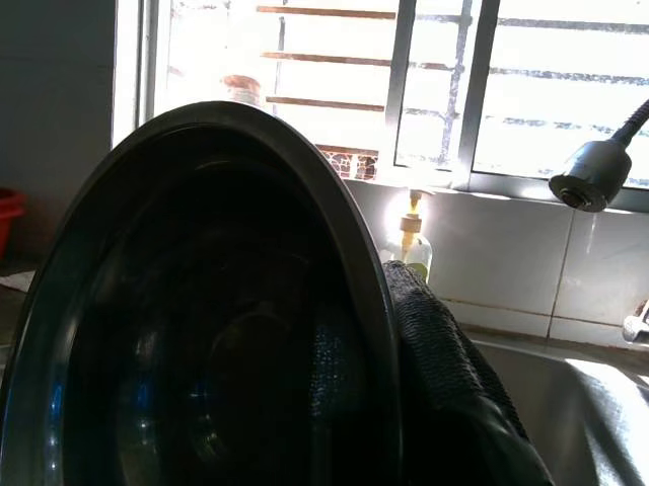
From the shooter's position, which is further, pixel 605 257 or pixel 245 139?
pixel 605 257

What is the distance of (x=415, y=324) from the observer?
6.9 centimetres

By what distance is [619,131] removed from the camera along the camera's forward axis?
36.2 cm

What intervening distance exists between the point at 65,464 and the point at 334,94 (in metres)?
0.672

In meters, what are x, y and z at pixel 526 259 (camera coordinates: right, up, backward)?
(0.276, -0.034, -0.567)

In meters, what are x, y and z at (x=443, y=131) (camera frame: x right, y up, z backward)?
(0.184, 0.164, -0.650)

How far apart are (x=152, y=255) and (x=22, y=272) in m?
0.579

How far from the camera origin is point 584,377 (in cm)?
49.4

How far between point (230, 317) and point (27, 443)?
0.072m

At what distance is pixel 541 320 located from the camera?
1.880 ft

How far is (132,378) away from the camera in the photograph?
5.70 inches

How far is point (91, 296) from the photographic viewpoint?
0.475 feet

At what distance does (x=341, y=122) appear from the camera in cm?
71.5

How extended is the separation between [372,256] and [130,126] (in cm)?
72.8

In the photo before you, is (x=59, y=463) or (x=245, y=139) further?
(x=59, y=463)

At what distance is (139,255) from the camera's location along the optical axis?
14.6 centimetres

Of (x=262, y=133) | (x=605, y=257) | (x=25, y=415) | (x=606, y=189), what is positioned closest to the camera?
(x=262, y=133)

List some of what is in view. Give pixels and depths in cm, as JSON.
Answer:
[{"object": "bowl", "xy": [204, 324], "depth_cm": 14.5}]
